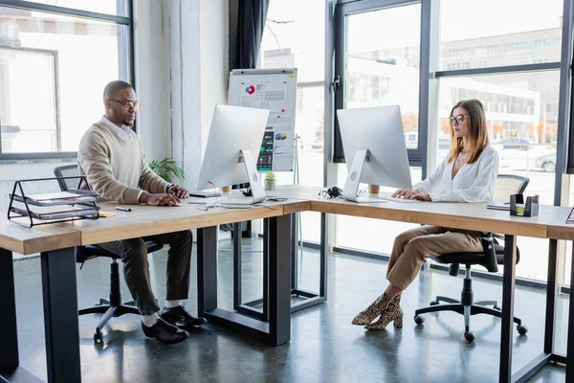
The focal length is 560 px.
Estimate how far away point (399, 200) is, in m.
2.947
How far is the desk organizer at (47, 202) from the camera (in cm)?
219.3
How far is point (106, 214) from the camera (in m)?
2.348
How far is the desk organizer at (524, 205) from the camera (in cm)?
242.6
